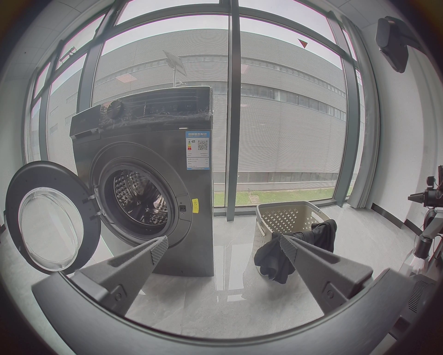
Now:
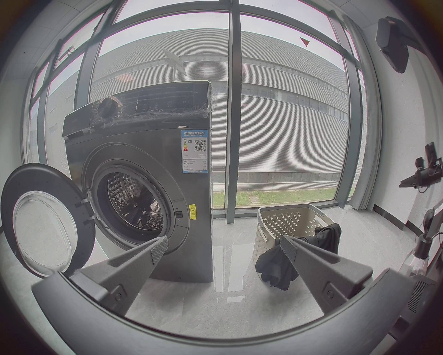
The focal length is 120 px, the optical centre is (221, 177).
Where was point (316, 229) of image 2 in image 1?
[313, 225]
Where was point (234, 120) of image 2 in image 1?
[234, 121]
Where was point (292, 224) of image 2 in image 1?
[290, 221]
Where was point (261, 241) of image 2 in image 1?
[259, 236]
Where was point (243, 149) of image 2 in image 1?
[243, 149]
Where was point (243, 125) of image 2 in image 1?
[242, 125]
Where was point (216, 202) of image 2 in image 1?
[217, 201]
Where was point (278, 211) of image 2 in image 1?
[276, 207]
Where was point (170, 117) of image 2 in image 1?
[176, 119]
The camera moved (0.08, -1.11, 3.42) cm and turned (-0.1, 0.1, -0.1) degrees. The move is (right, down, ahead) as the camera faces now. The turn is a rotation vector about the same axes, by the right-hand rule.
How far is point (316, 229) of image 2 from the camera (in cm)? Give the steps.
In image 1: (313, 225)
Lens distortion: too large to triangulate
Estimated depth ≈ 48.6 cm
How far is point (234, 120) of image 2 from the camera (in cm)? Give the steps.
In image 1: (234, 121)
Lens distortion: small
Corrected for the turn = (234, 121) rotated by (0.1, -0.1, 0.1) degrees = (234, 121)
Disparity in y = 121 - 120 = 1 px, too small to triangulate
Estimated depth ≈ 74.7 cm
